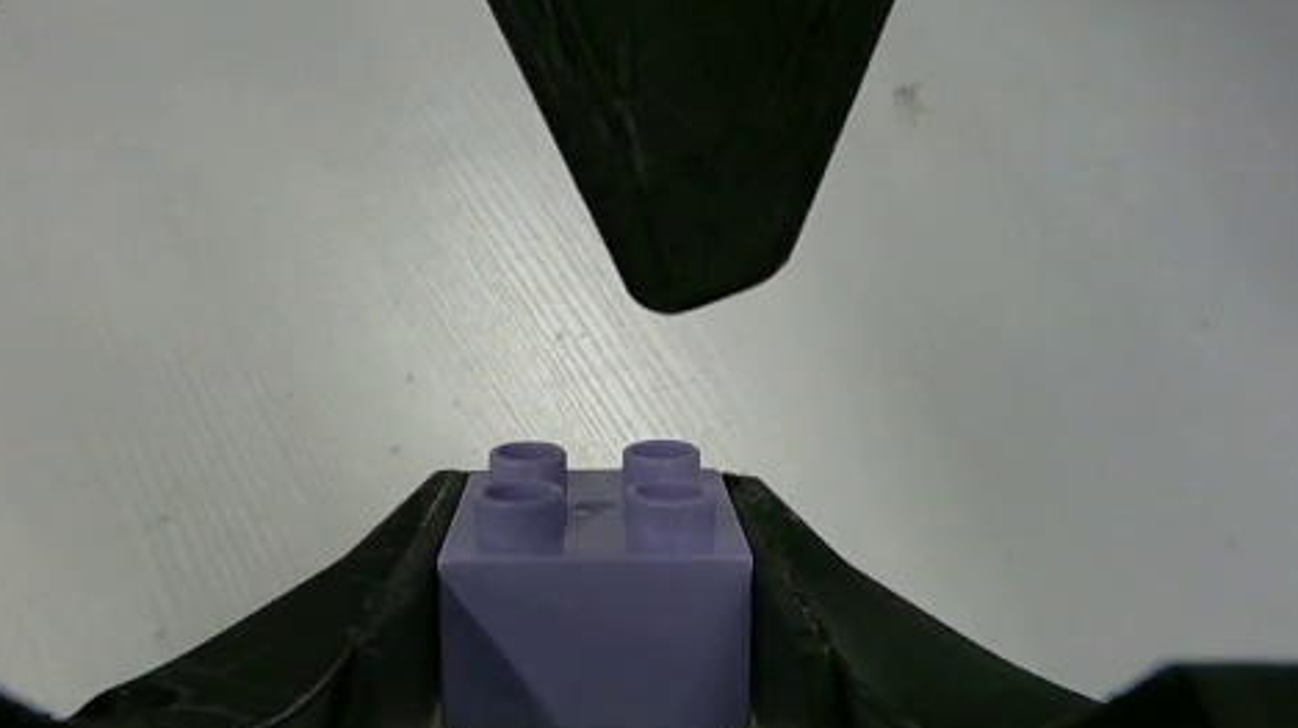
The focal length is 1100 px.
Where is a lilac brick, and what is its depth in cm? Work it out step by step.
Location: (593, 599)
Edge pixels: (441, 588), (748, 584)
Span in pixels = √((748 - 441)² + (588 - 584)²) = 307 px
Actual span ≈ 3.0 cm
Depth = focal length · actual span / span in pixels = 1100 · 3.0 / 307 = 10.7 cm
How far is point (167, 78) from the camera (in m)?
0.40
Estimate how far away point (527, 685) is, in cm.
10.9
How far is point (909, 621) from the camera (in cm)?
9.2
